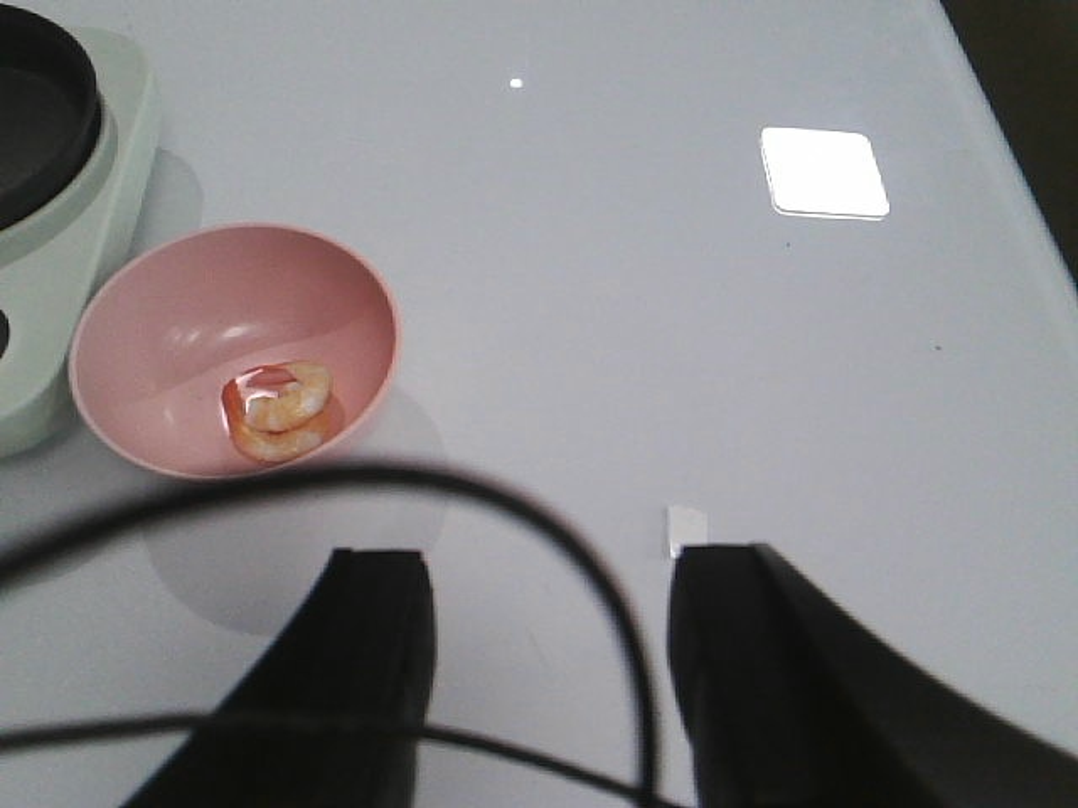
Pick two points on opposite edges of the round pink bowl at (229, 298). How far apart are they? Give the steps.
True size ≈ 11.5 cm
Opposite edges: (210, 229), (258, 471)
Size in the image = √((258 − 210)² + (471 − 229)²) = 247 px
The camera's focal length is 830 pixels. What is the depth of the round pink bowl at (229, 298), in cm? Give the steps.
Depth = focal length × true size ÷ size in the image = 830 × 11.5 ÷ 247 = 38.6 cm
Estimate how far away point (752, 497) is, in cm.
40.3
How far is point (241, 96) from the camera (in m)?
0.526
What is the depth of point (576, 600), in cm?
36.8
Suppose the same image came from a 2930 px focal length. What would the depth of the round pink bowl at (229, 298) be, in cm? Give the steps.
Depth = focal length × true size ÷ size in the image = 2930 × 11.5 ÷ 247 = 136.4 cm
